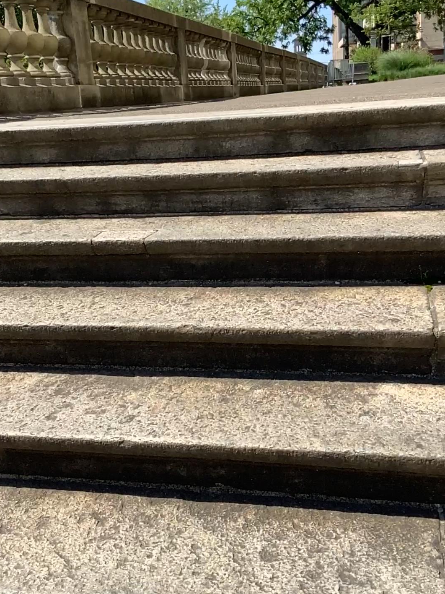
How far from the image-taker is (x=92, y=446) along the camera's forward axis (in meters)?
1.48

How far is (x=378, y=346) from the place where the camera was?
1.60 meters

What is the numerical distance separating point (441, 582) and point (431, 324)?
597mm

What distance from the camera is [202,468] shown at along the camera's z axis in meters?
1.45

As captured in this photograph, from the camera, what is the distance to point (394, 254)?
6.16ft

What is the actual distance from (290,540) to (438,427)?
1.26ft

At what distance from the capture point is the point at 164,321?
1.71 meters

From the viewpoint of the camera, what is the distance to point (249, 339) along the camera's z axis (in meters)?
1.65

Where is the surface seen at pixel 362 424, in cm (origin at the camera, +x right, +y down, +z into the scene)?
(30, 27, 141)

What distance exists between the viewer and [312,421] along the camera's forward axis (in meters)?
1.44

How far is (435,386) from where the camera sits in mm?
1545

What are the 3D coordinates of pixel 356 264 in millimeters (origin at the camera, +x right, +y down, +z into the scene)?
(384, -94, 1905)

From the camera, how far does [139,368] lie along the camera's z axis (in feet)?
5.84

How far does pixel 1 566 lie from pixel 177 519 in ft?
1.15

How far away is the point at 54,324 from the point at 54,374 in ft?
0.44

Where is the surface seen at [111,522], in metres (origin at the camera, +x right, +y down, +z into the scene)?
(-0.23, 0.47, 1.39)
